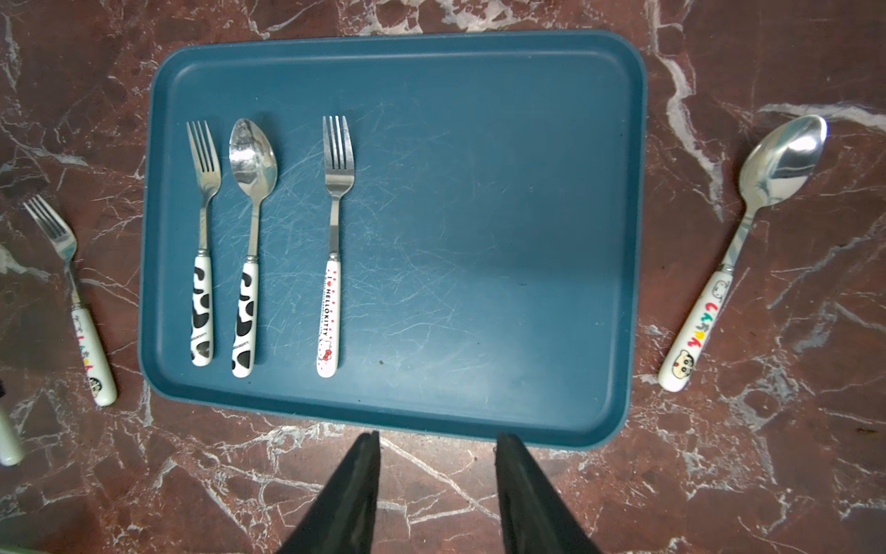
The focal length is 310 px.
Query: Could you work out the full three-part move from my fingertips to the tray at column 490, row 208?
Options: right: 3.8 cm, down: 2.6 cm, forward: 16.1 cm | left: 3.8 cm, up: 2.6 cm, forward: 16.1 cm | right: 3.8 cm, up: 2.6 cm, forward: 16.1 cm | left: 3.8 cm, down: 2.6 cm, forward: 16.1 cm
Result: right: 3.8 cm, up: 2.6 cm, forward: 16.1 cm
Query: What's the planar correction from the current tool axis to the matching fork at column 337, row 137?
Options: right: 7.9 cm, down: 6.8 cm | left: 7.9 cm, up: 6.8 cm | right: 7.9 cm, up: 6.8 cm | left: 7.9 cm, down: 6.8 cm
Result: left: 7.9 cm, up: 6.8 cm
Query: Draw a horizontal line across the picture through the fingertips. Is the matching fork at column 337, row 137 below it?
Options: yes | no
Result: no
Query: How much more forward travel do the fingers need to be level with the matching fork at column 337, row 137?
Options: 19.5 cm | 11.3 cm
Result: 19.5 cm
